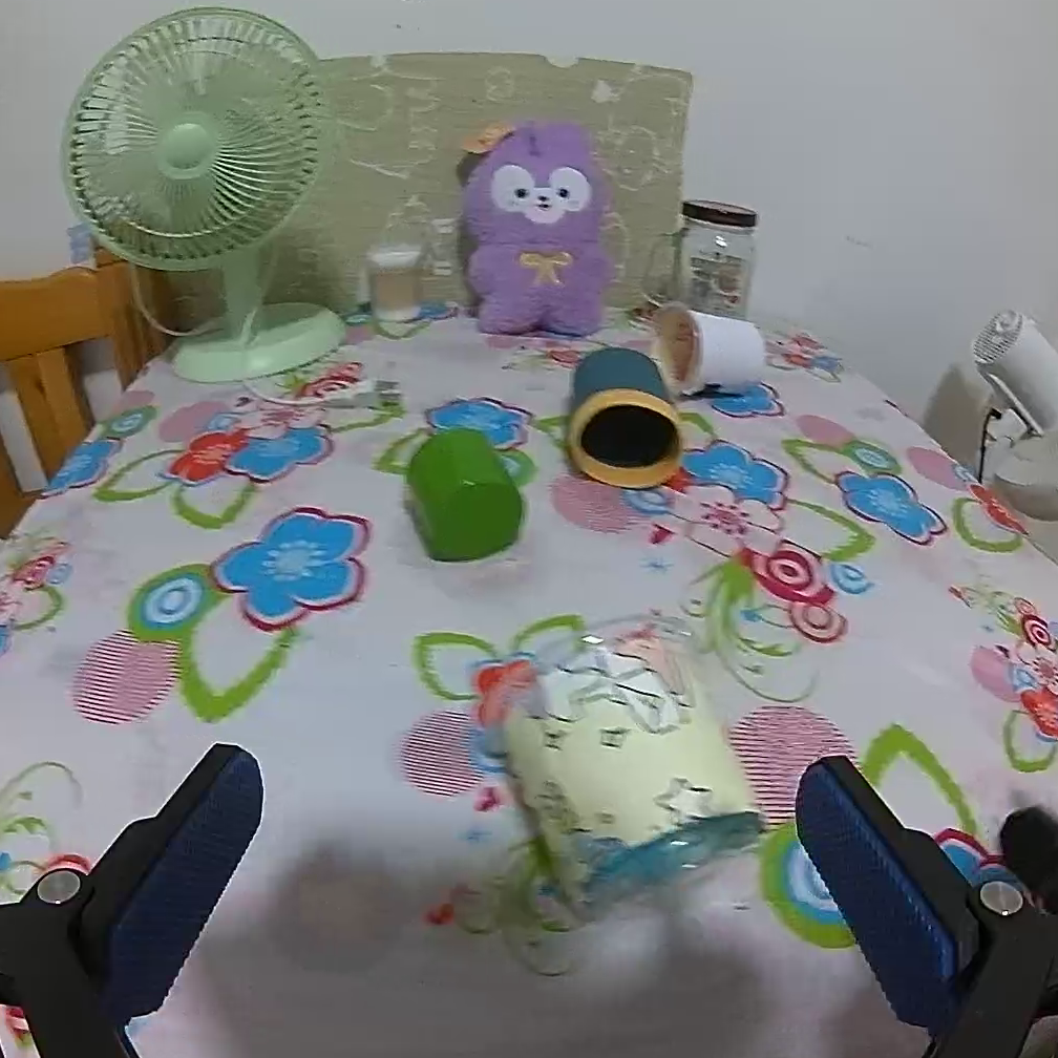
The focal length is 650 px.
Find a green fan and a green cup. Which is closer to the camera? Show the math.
Green fan: at (199, 191), depth ≈ 37.0 cm
Green cup: at (467, 501), depth ≈ 29.9 cm
Comparison: 29.9 < 37.0
Closer: green cup
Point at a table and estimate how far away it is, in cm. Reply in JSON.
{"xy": [310, 989], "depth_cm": 16.0}
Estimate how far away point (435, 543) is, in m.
0.311
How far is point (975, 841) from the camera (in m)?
0.195
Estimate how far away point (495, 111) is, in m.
0.532
